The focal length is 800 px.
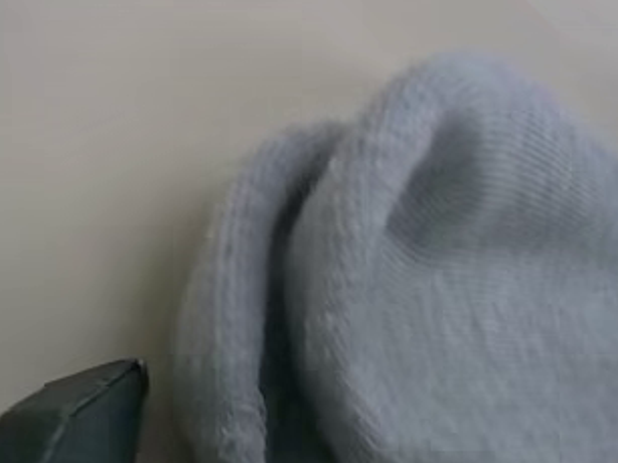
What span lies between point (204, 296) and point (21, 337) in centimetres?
2.6

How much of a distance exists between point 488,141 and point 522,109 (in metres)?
0.016

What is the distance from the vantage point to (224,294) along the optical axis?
0.086m

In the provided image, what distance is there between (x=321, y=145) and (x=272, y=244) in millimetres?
15

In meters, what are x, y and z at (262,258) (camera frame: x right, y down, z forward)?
(-0.005, 0.003, 0.090)

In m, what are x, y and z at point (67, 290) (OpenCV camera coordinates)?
(-0.031, 0.008, 0.101)

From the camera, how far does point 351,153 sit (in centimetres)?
9.2

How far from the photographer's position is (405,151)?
95 mm

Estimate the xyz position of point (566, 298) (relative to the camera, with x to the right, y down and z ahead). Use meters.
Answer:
(0.048, 0.013, 0.149)

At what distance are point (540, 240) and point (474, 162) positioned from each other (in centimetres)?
3.5

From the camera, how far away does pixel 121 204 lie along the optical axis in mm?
111

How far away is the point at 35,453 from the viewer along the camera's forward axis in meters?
0.066

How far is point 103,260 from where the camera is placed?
10.5 cm

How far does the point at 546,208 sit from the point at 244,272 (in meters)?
0.070

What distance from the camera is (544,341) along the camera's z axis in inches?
5.39

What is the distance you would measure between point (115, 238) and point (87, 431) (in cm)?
3.8

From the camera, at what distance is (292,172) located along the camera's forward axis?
0.316 feet

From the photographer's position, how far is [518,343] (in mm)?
130
